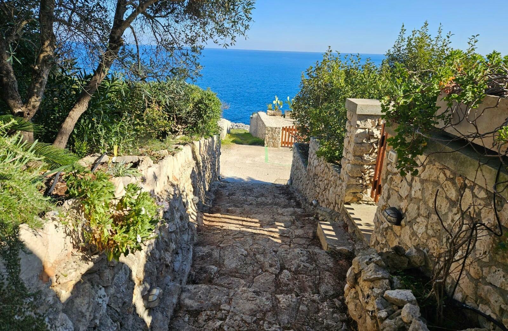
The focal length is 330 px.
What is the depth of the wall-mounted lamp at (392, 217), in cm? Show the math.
Edge pixels: (382, 213), (402, 214)
True size ≈ 24.2 cm
Size in the image = √((402 - 382)² + (214 - 213)²) = 20 px
Depth = focal length × true size / size in the image = 330 × 24.2 / 20 = 399.3 cm
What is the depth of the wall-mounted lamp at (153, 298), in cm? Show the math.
Edge pixels: (152, 287), (152, 308)
True size ≈ 20.6 cm
Size in the image = 308 - 287 = 21 px
Depth = focal length × true size / size in the image = 330 × 20.6 / 21 = 323.7 cm
